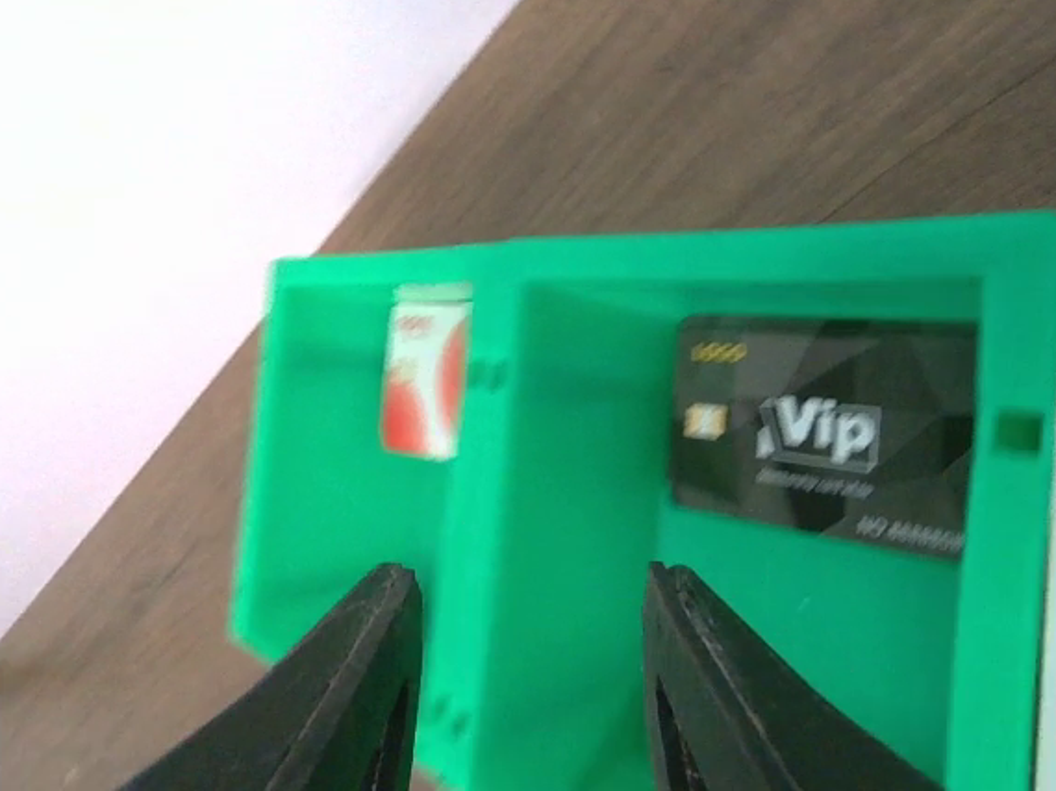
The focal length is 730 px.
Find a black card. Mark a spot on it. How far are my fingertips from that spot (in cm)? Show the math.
Where the fingertips would meet: at (532, 607), depth ≈ 9.5 cm
Black card: at (823, 428), depth ≈ 19.1 cm
Ahead = object depth - fingertip depth = 19.1 - 9.5 = 9.6 cm
Right of the fingertips ≈ 7.9 cm
Down from the fingertips ≈ -1.2 cm
Straight-line distance = √(ahead² + right² + down²) = √(9.6² + 7.9² + (-1.2)²) = 12.5 cm
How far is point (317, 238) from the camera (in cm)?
39.4
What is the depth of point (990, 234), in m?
0.117
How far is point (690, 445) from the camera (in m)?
0.217
